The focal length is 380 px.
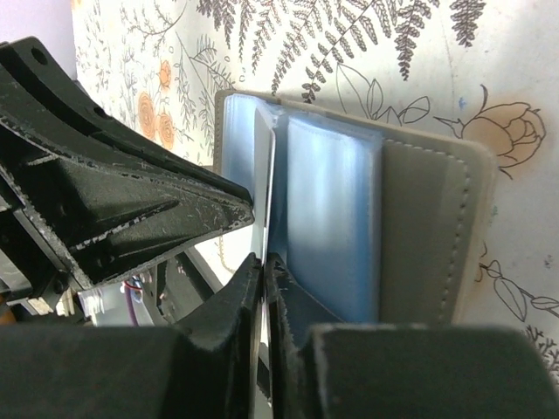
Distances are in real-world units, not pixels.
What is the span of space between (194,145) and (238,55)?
0.074 metres

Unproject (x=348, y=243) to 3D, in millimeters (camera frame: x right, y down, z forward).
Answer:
(21, 11, 120)

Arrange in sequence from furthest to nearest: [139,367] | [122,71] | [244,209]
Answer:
[122,71] > [244,209] > [139,367]

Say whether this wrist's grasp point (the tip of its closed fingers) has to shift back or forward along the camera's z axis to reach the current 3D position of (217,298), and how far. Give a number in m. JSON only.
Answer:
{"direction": "back", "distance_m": 0.053}

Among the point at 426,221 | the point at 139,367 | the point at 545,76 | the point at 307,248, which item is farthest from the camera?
the point at 307,248

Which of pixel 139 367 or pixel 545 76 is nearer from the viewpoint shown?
pixel 139 367

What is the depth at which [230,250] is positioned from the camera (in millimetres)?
226

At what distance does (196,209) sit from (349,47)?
0.091 meters

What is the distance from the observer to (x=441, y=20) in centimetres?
10.3

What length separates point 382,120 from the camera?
12.4cm

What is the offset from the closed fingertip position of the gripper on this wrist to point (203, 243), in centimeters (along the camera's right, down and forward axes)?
(-4.6, 0.4, 10.8)

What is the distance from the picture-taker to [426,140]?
10.8cm

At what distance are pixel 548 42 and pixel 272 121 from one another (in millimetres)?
86

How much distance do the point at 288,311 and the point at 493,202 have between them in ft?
0.202

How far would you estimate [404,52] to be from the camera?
0.372 feet

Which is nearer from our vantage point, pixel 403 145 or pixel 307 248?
pixel 403 145

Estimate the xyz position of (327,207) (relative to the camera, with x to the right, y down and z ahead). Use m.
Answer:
(0.016, -0.001, 0.126)

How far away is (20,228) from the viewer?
150 mm

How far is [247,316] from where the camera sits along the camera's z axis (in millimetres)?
85

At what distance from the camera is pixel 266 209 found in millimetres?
154

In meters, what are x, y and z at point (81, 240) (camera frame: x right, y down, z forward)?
(-0.084, 0.013, 0.156)

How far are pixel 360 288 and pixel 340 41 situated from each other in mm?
84

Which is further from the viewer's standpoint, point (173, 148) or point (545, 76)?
point (173, 148)

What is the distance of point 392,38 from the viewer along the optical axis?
116 mm

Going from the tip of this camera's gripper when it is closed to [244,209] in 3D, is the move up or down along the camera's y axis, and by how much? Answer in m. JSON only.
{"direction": "up", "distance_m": 0.020}

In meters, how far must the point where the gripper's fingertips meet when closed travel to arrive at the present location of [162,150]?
0.070
